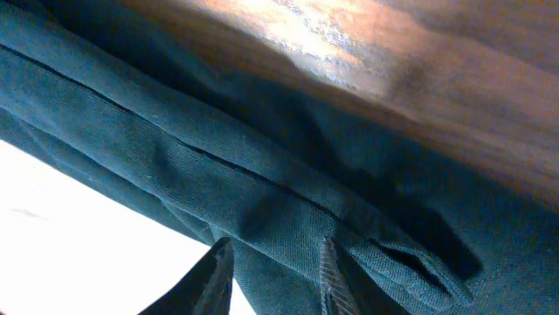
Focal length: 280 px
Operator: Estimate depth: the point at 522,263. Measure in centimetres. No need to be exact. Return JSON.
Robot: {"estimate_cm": 10}
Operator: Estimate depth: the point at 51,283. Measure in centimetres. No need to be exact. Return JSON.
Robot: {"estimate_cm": 26}
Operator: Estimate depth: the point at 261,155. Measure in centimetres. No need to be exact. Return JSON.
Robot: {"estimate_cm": 11}
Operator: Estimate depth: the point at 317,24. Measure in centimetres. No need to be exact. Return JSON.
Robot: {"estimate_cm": 11}
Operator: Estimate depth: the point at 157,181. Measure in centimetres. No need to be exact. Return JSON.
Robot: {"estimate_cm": 12}
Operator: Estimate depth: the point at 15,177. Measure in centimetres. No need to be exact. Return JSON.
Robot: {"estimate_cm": 22}
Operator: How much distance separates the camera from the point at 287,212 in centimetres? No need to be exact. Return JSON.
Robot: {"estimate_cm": 11}
